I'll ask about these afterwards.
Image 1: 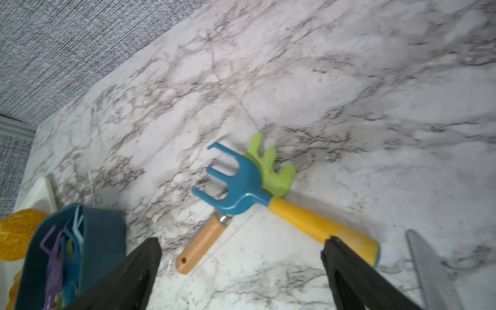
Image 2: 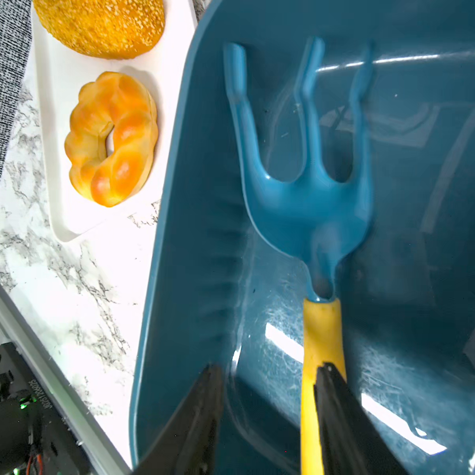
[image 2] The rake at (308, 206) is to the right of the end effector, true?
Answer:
Yes
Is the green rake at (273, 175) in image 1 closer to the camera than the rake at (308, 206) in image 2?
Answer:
No
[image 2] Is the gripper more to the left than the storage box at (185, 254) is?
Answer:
No
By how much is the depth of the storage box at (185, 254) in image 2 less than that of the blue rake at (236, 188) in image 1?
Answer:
77 mm
